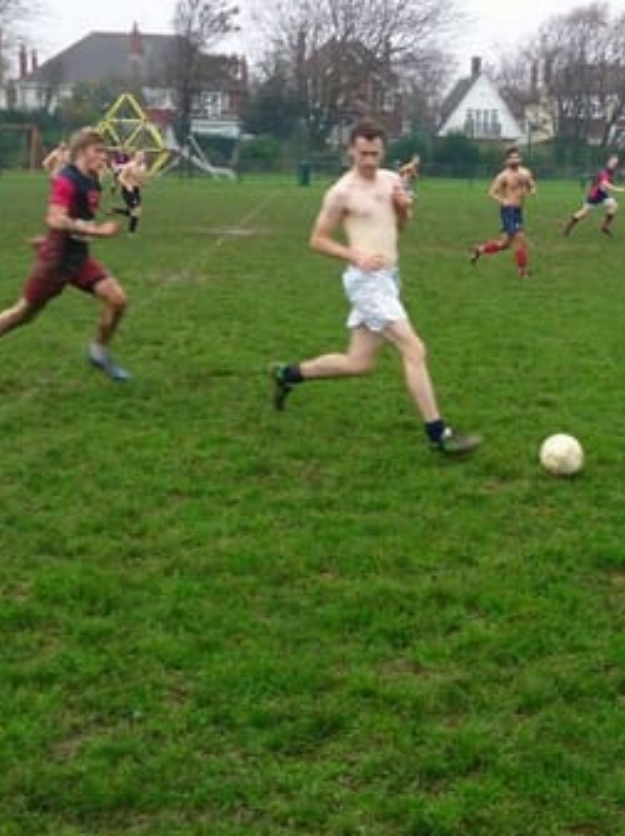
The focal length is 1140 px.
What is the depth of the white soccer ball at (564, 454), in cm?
645.7
